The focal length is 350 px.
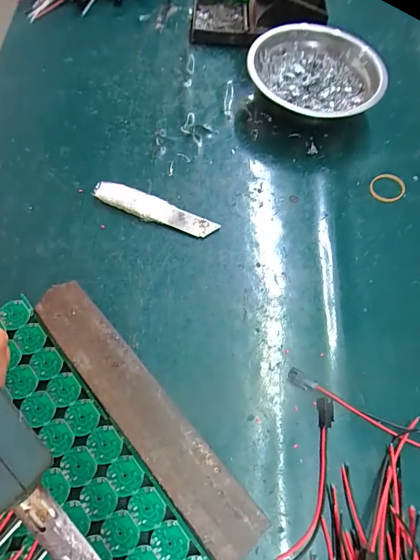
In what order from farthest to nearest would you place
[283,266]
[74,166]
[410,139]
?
[410,139], [74,166], [283,266]

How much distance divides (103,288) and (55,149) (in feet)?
0.48

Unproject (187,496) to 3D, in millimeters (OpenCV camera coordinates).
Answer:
(-13, 124, 203)

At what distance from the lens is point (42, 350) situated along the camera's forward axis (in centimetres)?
24.0

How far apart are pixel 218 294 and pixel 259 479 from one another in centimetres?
12.6

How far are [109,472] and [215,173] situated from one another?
24.6cm

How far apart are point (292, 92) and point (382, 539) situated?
0.38 metres

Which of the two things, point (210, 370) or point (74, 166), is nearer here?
point (210, 370)

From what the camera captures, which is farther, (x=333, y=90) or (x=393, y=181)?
(x=333, y=90)

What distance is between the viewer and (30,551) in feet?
0.64

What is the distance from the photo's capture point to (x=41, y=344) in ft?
0.80

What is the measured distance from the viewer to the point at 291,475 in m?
0.22

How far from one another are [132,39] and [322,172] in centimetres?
25.5

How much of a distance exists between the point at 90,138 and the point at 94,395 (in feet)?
0.77

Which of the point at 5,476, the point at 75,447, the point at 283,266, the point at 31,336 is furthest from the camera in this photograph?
the point at 283,266

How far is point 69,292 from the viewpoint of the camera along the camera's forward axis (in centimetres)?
24.9

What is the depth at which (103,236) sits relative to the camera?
0.951 ft

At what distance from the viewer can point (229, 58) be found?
1.262 ft

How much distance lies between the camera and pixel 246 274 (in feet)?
0.92

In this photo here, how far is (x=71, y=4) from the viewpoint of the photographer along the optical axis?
1.332 feet

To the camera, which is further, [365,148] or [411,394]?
[365,148]

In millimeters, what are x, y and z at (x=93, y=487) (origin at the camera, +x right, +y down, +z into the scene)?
(-69, 122, 209)

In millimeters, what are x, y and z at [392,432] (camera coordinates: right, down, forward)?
(121, 101, 234)
